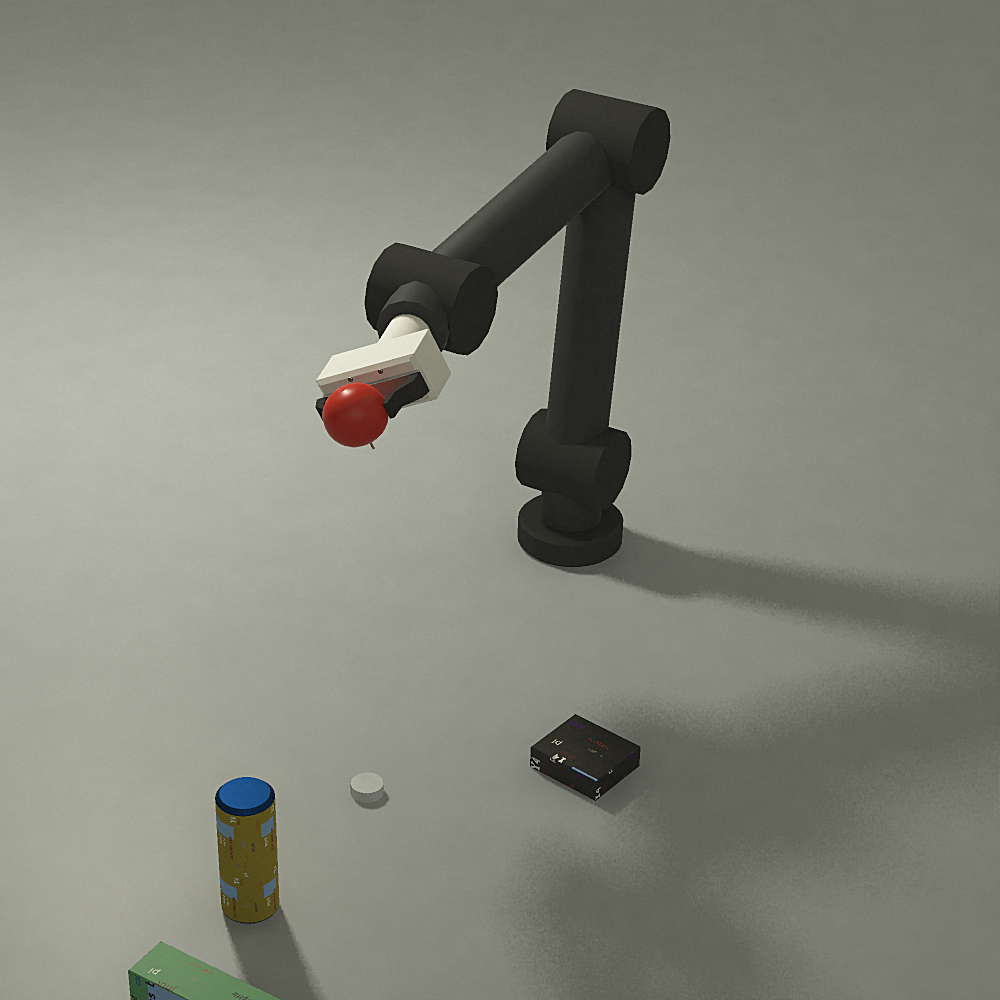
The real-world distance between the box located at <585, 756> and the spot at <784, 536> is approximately 0.53 m.
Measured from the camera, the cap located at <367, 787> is 2.06 m away.
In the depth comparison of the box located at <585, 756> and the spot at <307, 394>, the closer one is the box located at <585, 756>.
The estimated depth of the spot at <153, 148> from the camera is 3.53 m.
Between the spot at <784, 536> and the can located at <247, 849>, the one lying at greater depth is the spot at <784, 536>.
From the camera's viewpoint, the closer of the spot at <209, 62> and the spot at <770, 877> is the spot at <770, 877>.
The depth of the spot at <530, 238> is 2.17 m.
